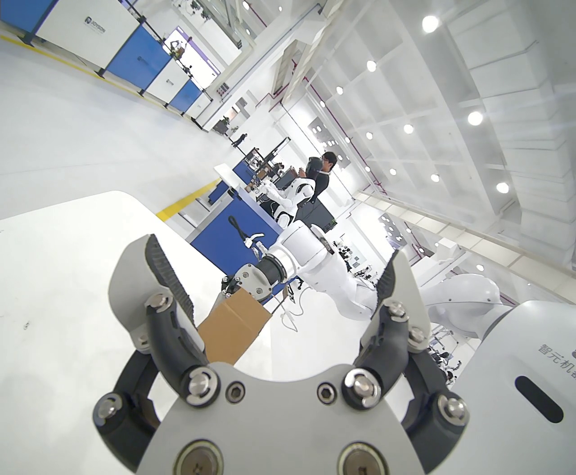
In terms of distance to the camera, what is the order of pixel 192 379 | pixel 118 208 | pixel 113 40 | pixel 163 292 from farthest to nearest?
pixel 113 40
pixel 118 208
pixel 163 292
pixel 192 379

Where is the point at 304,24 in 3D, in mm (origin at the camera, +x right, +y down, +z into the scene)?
(529, -4787, 4421)

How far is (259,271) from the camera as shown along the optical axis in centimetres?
39.7

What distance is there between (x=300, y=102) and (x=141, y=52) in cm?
412.1

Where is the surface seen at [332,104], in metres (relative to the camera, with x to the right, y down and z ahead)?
(1.538, -4.091, 6.215)

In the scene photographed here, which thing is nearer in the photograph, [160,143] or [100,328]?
[100,328]

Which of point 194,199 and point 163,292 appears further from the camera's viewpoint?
point 194,199

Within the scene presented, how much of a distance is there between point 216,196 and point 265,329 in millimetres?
2804

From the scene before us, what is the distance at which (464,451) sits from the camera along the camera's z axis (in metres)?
0.28

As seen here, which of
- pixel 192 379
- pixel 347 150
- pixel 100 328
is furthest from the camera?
pixel 347 150

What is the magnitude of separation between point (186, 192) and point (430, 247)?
6473mm

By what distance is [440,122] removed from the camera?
12.736 feet

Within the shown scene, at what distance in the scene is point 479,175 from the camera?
394.2cm

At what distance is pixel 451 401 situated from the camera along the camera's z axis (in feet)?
0.21

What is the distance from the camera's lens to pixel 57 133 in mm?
1550

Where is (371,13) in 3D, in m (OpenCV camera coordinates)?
(1.602, -4.063, 3.471)

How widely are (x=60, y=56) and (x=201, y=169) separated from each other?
7.739 ft

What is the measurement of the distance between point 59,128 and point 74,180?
66.0 cm

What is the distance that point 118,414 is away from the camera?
0.201 feet

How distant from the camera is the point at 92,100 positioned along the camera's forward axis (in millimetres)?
2378

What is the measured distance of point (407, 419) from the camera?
2.68 inches

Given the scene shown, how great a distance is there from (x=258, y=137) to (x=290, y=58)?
243.9 centimetres

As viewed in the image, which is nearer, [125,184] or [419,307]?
[419,307]
